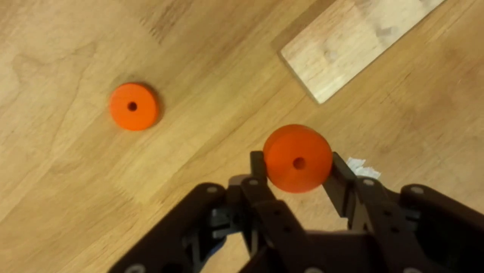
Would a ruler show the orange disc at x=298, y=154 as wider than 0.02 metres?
Yep
